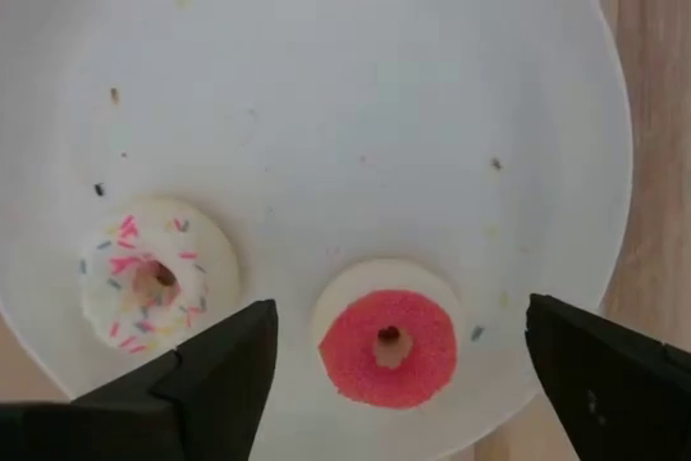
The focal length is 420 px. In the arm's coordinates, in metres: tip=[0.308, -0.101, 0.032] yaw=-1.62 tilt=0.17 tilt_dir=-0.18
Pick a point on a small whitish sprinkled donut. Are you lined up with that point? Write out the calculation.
Small whitish sprinkled donut: at (147, 272)
Where the gripper would land: (394, 294)
Error right in the image ≈ -0.076 m
Error up in the image ≈ 0.005 m
Image right, in the arm's axes = (cos(yaw), sin(yaw)) = (cos(-1.62), sin(-1.62)) = (-0.049, -0.999)
Image up, in the arm's axes = (-sin(yaw), cos(yaw)) = (0.999, -0.049)
Move = error right × image right + error up × image up = -0.076 × (-0.049, -0.999) + 0.005 × (0.999, -0.049) = (0.009, 0.076) m
Goal = tip + move = (0.308, -0.101) + (0.009, 0.076) = (0.317, -0.025) m
Distance to move = √(0.009² + 0.076²) = 0.077 m
Lined up (within 0.02 m)? 0.077 ≥ 0.02, so no
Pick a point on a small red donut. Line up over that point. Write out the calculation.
Small red donut: at (388, 348)
Where the gripper would land: (394, 294)
Error right in the image ≈ -0.002 m
Error up in the image ≈ -0.018 m
Image right, in the arm's axes = (cos(yaw), sin(yaw)) = (cos(-1.62), sin(-1.62)) = (-0.049, -0.999)
Image up, in the arm's axes = (-sin(yaw), cos(yaw)) = (0.999, -0.049)
Move = error right × image right + error up × image up = -0.002 × (-0.049, -0.999) + (-0.018) × (0.999, -0.049) = (-0.018, 0.003) m
Goal = tip + move = (0.308, -0.101) + (-0.018, 0.003) = (0.290, -0.098) m
Distance to move = √((-0.018)² + 0.003²) = 0.018 m
Lined up before the move (within 0.02 m)? 0.018 < 0.02, so yes
